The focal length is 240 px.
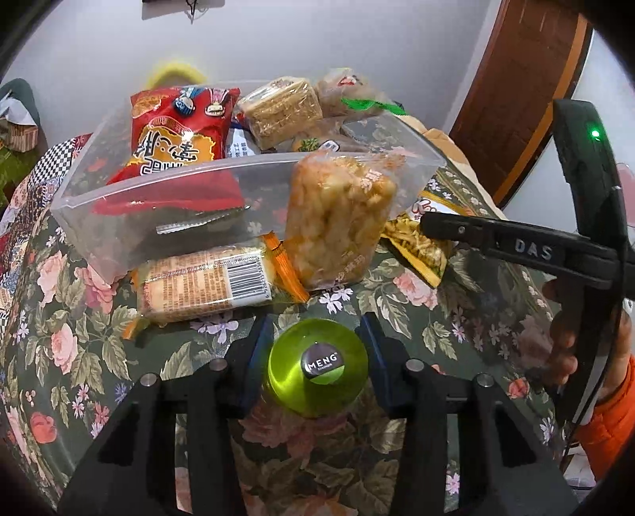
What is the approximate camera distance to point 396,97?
1436 mm

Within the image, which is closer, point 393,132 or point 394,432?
point 394,432

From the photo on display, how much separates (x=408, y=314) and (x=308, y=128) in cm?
15.2

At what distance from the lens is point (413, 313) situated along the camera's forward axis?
14.6 centimetres

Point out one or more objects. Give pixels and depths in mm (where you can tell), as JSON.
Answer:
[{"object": "biscuit pack", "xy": [206, 282], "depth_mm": 114}, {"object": "bin", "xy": [254, 166], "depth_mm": 106}, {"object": "red chip bag", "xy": [178, 130], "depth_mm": 119}, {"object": "orange sleeve", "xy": [606, 400]}, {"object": "green domed jelly cup", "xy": [317, 369], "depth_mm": 85}, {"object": "orange puffed-snack pack", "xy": [336, 222], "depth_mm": 113}]

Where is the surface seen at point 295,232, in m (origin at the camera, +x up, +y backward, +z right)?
(0.012, -0.125, -0.012)

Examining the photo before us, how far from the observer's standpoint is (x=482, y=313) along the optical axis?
0.515 feet

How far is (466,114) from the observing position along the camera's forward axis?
152.2cm

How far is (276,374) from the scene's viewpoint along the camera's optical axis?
3.44 inches

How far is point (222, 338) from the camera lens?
118 mm

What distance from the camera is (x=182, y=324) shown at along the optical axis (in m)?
0.120

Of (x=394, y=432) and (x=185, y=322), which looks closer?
(x=394, y=432)

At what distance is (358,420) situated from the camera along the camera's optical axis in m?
0.103

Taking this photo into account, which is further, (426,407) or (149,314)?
(149,314)

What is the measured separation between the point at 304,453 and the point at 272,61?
146.6 cm

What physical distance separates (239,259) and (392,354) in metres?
0.088

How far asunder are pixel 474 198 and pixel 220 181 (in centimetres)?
28.5

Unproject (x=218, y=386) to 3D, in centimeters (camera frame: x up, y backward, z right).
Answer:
(-4.1, -6.5, -3.2)
